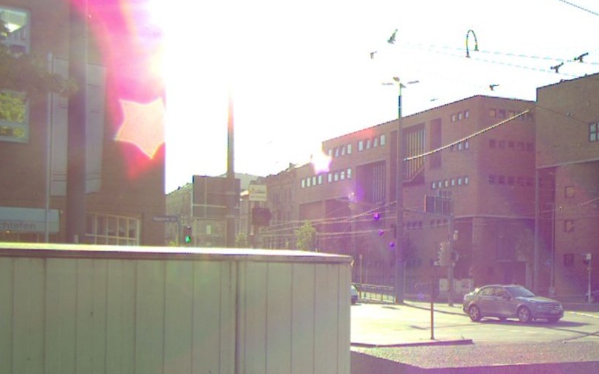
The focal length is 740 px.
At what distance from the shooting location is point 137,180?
28.6m

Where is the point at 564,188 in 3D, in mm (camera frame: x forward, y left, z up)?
(75893, -28210, -18)

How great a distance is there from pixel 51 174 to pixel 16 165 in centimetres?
482

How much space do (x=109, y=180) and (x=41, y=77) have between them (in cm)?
1477

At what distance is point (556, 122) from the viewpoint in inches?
2881

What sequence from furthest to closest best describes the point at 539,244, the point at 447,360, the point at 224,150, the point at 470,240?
the point at 470,240, the point at 539,244, the point at 224,150, the point at 447,360

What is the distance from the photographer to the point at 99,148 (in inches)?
1113

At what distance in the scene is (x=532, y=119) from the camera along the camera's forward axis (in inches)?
2991

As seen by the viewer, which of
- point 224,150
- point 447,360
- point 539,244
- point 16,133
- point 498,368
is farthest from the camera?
point 539,244

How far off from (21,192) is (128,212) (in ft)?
14.8

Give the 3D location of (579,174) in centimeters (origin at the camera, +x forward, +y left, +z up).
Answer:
(7072, -2786, 134)

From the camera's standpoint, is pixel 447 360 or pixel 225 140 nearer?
pixel 447 360

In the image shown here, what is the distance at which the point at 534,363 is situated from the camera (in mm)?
12202

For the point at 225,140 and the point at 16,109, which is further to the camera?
the point at 225,140

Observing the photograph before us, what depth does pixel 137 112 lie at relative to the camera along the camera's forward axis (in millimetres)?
28868

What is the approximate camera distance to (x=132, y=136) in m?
28.7

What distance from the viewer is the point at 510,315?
26.9 meters

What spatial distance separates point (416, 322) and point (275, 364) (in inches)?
516

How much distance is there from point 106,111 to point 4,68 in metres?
13.8

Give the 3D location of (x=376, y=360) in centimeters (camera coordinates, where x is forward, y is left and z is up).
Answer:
(1271, -135, -293)

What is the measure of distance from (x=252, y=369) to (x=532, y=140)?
226 feet

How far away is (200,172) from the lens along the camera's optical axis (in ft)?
110

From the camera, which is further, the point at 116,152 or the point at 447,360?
the point at 116,152
